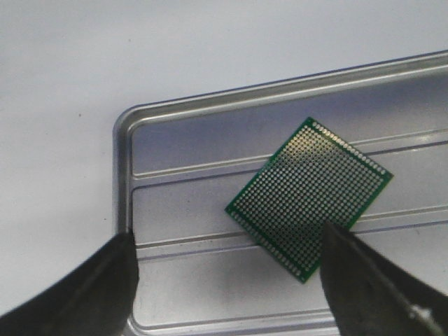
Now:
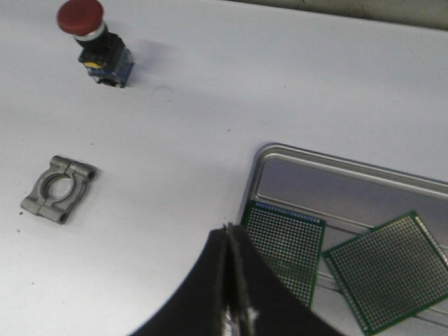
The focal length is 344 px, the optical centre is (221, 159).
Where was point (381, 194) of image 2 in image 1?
[269, 114]
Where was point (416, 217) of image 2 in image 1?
[314, 123]
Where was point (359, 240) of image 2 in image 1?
[261, 176]
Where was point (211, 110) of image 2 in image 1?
[54, 101]
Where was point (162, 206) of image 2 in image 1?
[28, 236]
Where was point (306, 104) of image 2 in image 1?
[158, 50]
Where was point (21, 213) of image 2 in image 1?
out of view
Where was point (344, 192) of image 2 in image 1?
[228, 130]
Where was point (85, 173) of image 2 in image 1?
out of view
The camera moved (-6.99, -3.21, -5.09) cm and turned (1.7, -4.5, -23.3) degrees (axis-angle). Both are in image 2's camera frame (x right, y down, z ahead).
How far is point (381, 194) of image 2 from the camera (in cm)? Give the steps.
Same point in image 1: (269, 114)
Lens distortion: small
Corrected for the turn = (269, 114) rotated by (-1.7, 4.5, 23.3) degrees = (308, 152)
Parallax in x = 308 − 381 = -73 px
Pixels from centre = 308 − 221 = 87 px
Depth = (focal length × move right − pixels from centre × move ahead) ÷ parallax = (344 × (-6.99) − 87 × (-5.09)) ÷ (-73) = (-2404.56 − (-442.83)) ÷ (-73) = -1961.73 ÷ (-73) = 26.9 cm
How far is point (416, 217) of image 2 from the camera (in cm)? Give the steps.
Same point in image 1: (314, 123)
Lens distortion: small
Corrected for the turn = (314, 123) rotated by (-1.7, 4.5, 23.3) degrees = (348, 178)
Parallax in x = 348 − 416 = -68 px
Pixels from centre = 348 − 221 = 127 px
Depth = (focal length × move right − pixels from centre × move ahead) ÷ parallax = (344 × (-6.99) − 127 × (-5.09)) ÷ (-68) = (-2404.56 − (-646.43)) ÷ (-68) = -1758.13 ÷ (-68) = 25.9 cm
